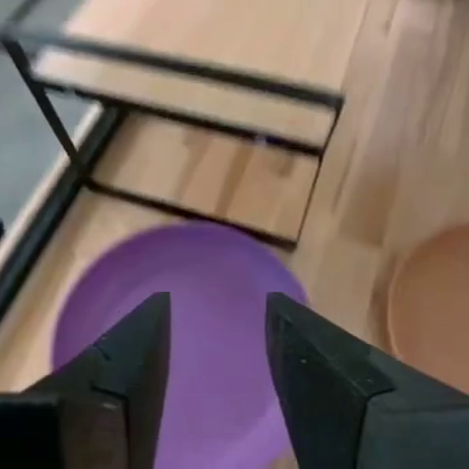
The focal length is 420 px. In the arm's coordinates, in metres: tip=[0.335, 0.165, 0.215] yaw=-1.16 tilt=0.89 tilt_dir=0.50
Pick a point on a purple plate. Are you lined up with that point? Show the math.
Purple plate: at (198, 261)
Where the gripper would land, going straight down: (238, 422)
Offset right in the picture: about -0.024 m
Offset up in the picture: about 0.124 m
Picture right, in the arm's axes = (cos(yaw), sin(yaw)) = (cos(-1.16), sin(-1.16)) = (0.399, -0.917)
Picture up, in the arm's axes = (-sin(yaw), cos(yaw)) = (0.917, 0.399)
Move = offset right * picture right + offset up * picture up = -0.024 * (0.399, -0.917) + 0.124 * (0.917, 0.399) = (0.104, 0.071) m
Target = tip + move = (0.335, 0.165) + (0.104, 0.071) = (0.439, 0.236) m
Length of the move = sqrt(0.104^2 + 0.071^2) = 0.126 m
Lined up (within 0.02 m)? 0.126 >= 0.02, so no
